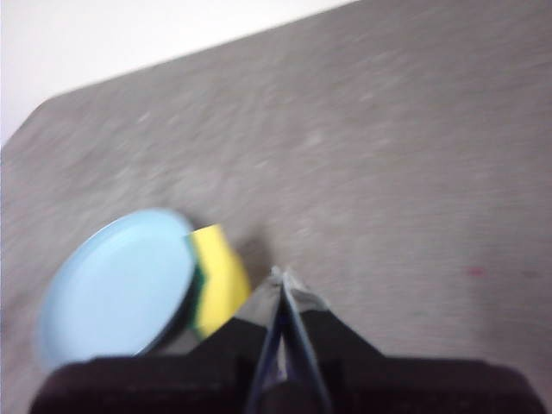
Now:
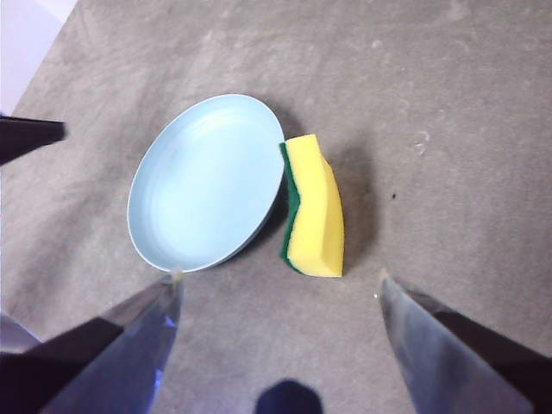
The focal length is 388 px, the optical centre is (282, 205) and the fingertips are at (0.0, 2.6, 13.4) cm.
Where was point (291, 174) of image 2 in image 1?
[198, 261]
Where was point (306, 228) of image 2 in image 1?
[214, 297]
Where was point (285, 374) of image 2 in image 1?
out of view
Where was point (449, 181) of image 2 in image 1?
[329, 253]
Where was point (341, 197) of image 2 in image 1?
[248, 277]
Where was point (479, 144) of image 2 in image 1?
[346, 223]
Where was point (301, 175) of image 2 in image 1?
[208, 257]
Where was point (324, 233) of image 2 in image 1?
[231, 298]
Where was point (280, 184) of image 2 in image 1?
[189, 280]
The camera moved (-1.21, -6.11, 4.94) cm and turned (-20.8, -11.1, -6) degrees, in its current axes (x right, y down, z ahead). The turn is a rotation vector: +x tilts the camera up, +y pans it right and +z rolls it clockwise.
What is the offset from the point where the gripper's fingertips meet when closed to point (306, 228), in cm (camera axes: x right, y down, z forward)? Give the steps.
Same point in image 1: (214, 297)
Lens distortion: small
Without the rotation = (214, 297) rotated by (20.8, 11.1, 6) degrees = (289, 150)
Disparity in y = 150 - 228 = -78 px
Pixels from centre = 150 - 205 = -55 px
Depth = (focal length * move down - pixels from centre * move ahead) / disparity = (388 * (-6.11) - (-55) * 4.94) / (-78) = (-2370.68 - (-271.7)) / (-78) = -2098.98 / (-78) = 26.9 cm
Right of the camera = (x - centre x) * depth / focal length = (306 - 282) * 26.9 / 388 = 1.7 cm
Down from the camera = (y - centre y) * depth / focal length = (228 - 205) * 26.9 / 388 = 1.6 cm
From the fingertips = (right, down, depth) - fingertips = (1.7, 1.6, 26.9) - (0.0, 2.6, 13.4) = (1.7, -1.0, 13.5) cm
Would the fingertips close on that exact spot? no
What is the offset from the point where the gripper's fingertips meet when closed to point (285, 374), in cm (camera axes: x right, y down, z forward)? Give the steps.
Same point in image 1: out of view, so can't triangulate
Depth by eye ≈ 30.9 cm
Right of the camera = (x - centre x) * depth / focal length = (285 - 282) * 30.9 / 388 = 0.2 cm
Down from the camera = (y - centre y) * depth / focal length = (374 - 205) * 30.9 / 388 = 13.5 cm
From the fingertips = (right, down, depth) - fingertips = (0.2, 13.5, 30.9) - (0.0, 2.6, 13.4) = (0.2, 10.9, 17.5) cm
Would the fingertips close on that exact spot? no
